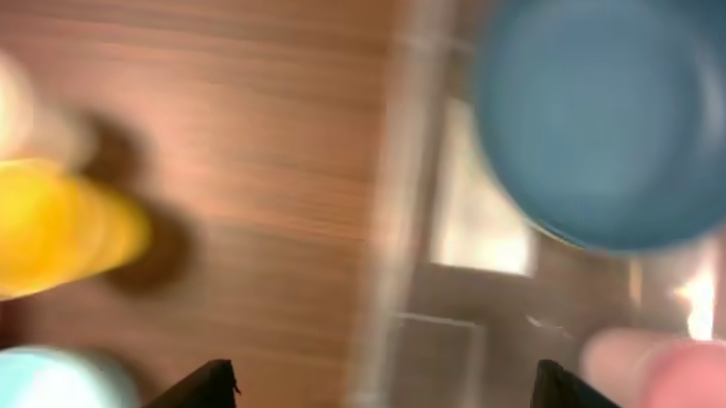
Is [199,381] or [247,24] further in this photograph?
[247,24]

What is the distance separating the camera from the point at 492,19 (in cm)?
34.3

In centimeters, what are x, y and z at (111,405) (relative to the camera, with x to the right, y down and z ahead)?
(-18.2, 14.7, 32.6)

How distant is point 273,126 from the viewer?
345 millimetres

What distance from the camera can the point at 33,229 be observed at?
0.767ft

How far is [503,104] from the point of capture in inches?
12.91

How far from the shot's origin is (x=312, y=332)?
0.329 metres

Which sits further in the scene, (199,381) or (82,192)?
(82,192)

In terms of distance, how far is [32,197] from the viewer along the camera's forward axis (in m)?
0.235

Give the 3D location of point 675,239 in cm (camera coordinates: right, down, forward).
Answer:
(20.2, 2.3, 27.5)

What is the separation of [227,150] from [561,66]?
0.852 ft

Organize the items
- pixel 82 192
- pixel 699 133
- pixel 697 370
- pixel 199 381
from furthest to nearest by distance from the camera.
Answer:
pixel 699 133 → pixel 82 192 → pixel 697 370 → pixel 199 381

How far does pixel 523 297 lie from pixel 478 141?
0.395 feet

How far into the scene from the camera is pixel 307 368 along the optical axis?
32.6 centimetres

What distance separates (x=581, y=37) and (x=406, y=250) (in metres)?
0.210

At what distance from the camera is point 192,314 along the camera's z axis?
1.094ft

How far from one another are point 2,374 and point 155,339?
96 mm
